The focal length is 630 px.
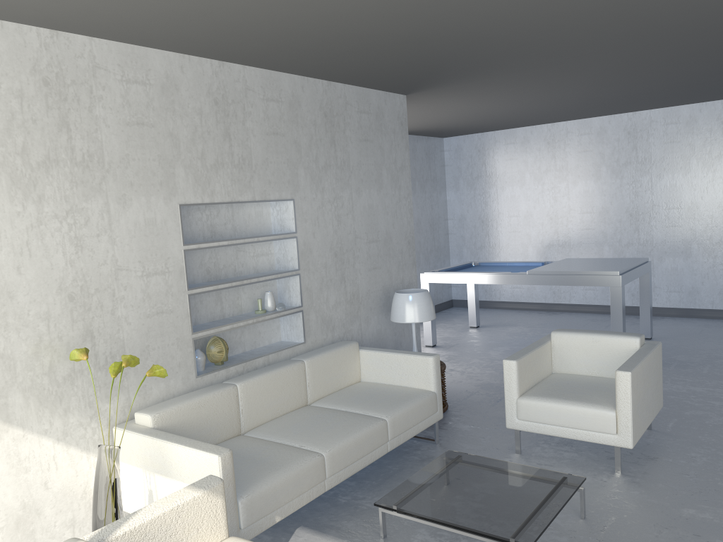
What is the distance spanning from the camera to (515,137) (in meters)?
8.49

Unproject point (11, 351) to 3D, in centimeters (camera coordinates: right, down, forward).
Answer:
(-154, 35, 275)

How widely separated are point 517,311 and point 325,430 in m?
5.73

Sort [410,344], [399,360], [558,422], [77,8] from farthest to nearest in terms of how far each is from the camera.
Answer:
[410,344]
[399,360]
[558,422]
[77,8]

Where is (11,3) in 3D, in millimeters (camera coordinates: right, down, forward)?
(-1411, -1077, 2524)

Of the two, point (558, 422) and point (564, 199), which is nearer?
point (558, 422)

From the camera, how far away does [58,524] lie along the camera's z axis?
293 cm

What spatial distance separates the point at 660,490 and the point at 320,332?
2.29 m

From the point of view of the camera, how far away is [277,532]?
314 cm

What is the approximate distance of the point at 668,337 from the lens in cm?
658

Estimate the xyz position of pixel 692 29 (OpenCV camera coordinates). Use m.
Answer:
(1.97, -1.44, 3.73)

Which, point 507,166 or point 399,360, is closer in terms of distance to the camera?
point 399,360

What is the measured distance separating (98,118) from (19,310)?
1.00 metres

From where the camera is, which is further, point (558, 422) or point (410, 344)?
point (410, 344)

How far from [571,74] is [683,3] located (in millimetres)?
1710

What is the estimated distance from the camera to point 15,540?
277cm

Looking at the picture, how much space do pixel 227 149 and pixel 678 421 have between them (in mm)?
3452

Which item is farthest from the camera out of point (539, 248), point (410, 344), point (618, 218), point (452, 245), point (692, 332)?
point (452, 245)

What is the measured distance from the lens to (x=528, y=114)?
714cm

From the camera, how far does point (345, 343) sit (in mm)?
4341

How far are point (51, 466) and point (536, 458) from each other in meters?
2.67

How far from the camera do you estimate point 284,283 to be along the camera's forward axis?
4333 millimetres

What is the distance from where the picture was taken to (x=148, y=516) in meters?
2.14
